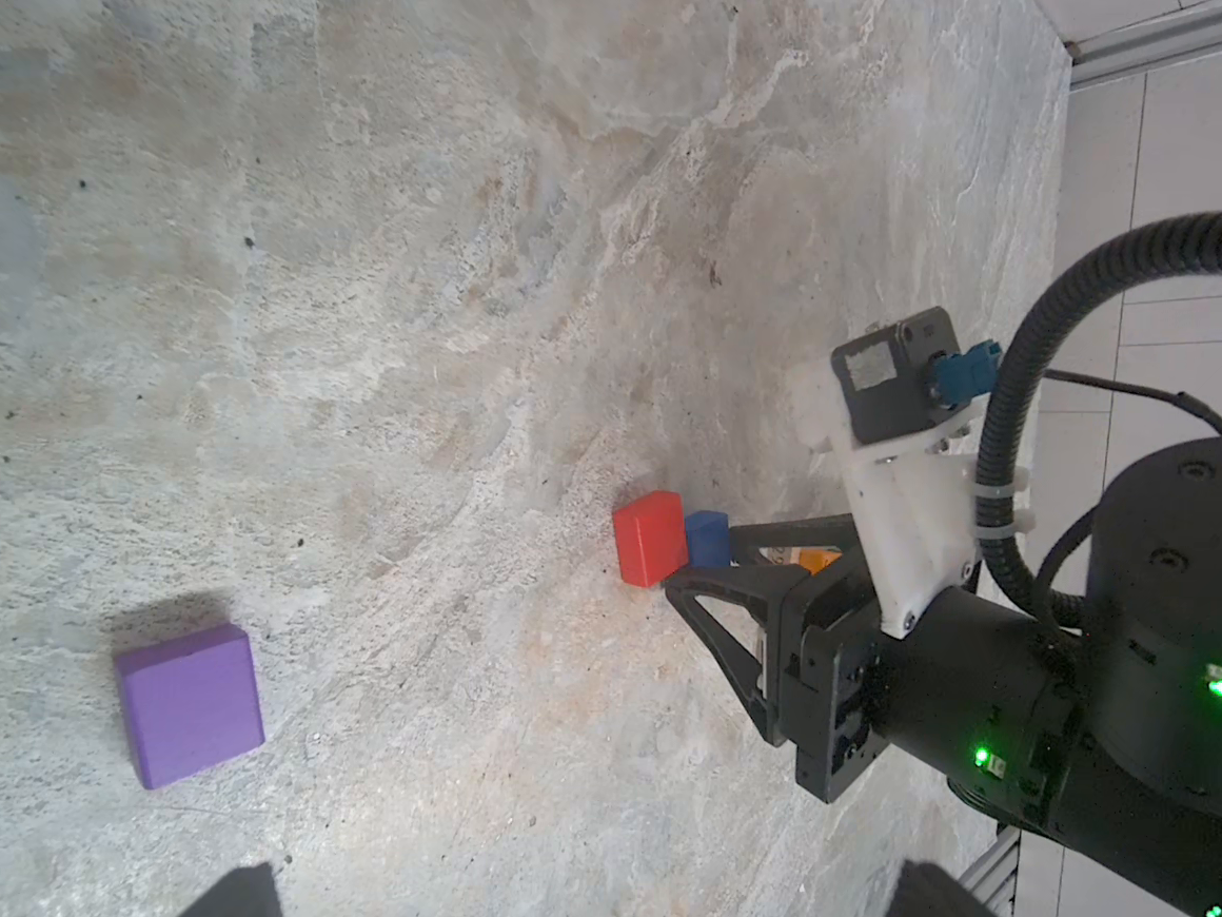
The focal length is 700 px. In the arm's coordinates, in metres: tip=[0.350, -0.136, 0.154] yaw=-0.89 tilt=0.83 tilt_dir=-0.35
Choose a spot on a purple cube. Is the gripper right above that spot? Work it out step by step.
Purple cube: at (189, 681)
Going straight down, the gripper lands at: (242, 674)
Gap right in the image ~ -0.012 m
Gap up in the image ~ 0.001 m
Image right, in the arm's axes = (cos(yaw), sin(yaw)) = (cos(-0.89), sin(-0.89)) = (0.629, -0.777)
Image up, in the arm's axes = (-sin(yaw), cos(yaw)) = (0.777, 0.629)
Move = gap right * image right + gap up * image up = -0.012 * (0.629, -0.777) + 0.001 * (0.777, 0.629) = (-0.007, 0.010) m
Target = tip + move = (0.350, -0.136) + (-0.007, 0.010) = (0.343, -0.126) m
Length of the move = sqrt((-0.007)**2 + 0.010**2) = 0.012 m
Lined up (within 0.02 m)? 0.012 < 0.02, so yes
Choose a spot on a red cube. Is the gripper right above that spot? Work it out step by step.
Red cube: at (652, 545)
Going straight down, the gripper lands at: (242, 674)
Gap right in the image ~ 0.162 m
Gap up in the image ~ 0.016 m
Image right, in the arm's axes = (cos(yaw), sin(yaw)) = (cos(-0.89), sin(-0.89)) = (0.629, -0.777)
Image up, in the arm's axes = (-sin(yaw), cos(yaw)) = (0.777, 0.629)
Move = gap right * image right + gap up * image up = 0.162 * (0.629, -0.777) + 0.016 * (0.777, 0.629) = (0.114, -0.116) m
Target = tip + move = (0.350, -0.136) + (0.114, -0.116) = (0.464, -0.252) m
Length of the move = sqrt(0.114**2 + (-0.116)**2) = 0.163 m
Lined up (within 0.02 m)? 0.163 >= 0.02, so no
